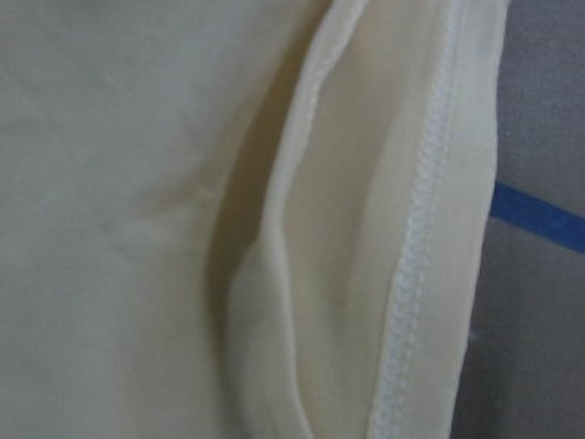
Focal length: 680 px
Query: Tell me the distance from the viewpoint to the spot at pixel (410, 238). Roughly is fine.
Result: 17cm
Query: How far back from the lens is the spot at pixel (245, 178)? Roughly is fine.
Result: 17cm
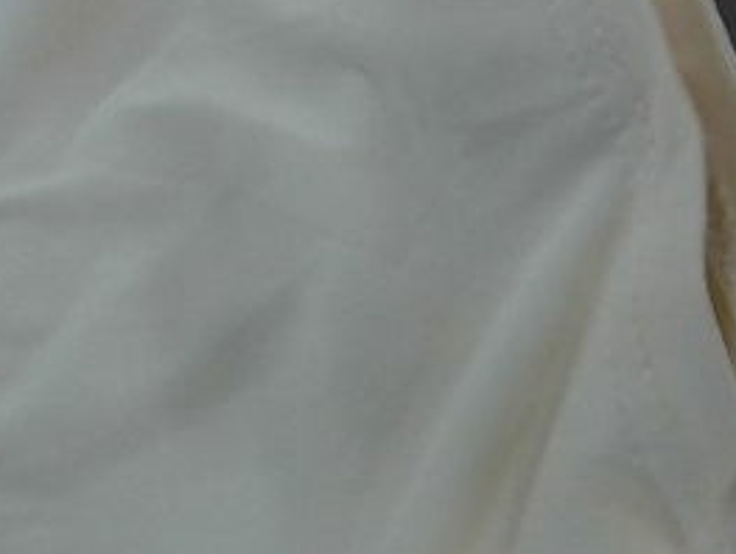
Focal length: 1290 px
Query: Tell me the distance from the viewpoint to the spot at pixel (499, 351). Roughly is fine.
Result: 23cm
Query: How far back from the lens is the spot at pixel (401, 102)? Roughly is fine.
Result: 24cm
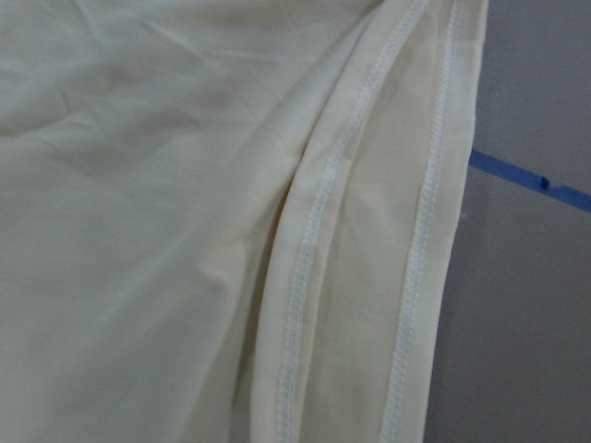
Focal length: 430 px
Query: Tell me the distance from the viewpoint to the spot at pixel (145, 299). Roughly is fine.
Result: 18cm
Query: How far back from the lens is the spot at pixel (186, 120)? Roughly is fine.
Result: 20cm
